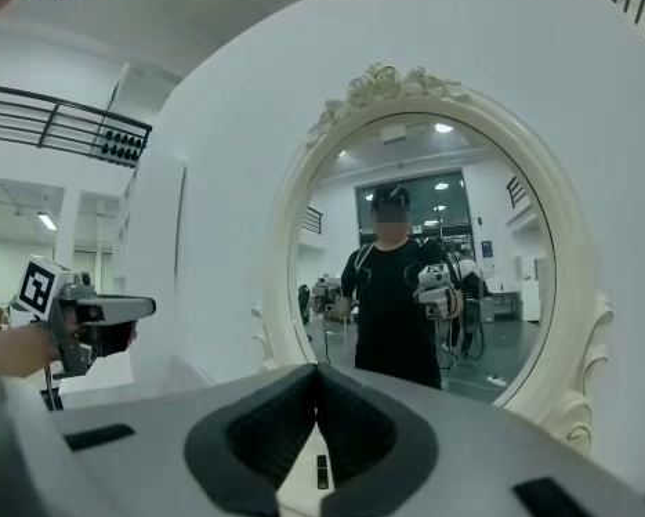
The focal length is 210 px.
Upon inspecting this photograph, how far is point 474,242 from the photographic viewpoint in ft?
0.926

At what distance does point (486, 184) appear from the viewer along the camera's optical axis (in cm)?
27.0

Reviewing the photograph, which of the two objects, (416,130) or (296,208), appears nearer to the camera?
(416,130)

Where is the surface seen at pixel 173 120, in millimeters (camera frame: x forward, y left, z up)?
(1504, 1389, 1301)

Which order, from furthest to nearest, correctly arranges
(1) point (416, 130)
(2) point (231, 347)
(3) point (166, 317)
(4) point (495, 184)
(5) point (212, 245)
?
(3) point (166, 317) → (5) point (212, 245) → (2) point (231, 347) → (1) point (416, 130) → (4) point (495, 184)

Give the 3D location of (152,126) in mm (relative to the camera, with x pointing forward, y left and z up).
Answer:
(2497, 2742, 2169)

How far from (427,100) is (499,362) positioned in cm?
43.0

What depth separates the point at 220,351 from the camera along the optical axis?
0.636 meters

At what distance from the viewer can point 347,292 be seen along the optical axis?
1.269 feet

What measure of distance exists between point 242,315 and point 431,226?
52.7 centimetres

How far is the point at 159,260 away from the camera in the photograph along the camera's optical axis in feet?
2.832

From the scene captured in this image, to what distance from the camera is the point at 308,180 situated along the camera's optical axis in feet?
1.342

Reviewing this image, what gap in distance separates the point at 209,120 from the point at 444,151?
44.15 inches

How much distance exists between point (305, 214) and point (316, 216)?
26 millimetres

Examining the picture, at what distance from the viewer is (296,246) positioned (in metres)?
0.435

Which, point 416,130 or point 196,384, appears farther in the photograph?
point 196,384

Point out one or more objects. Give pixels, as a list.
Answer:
- oval ornate mirror (428, 274)

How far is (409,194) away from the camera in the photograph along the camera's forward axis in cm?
33.8
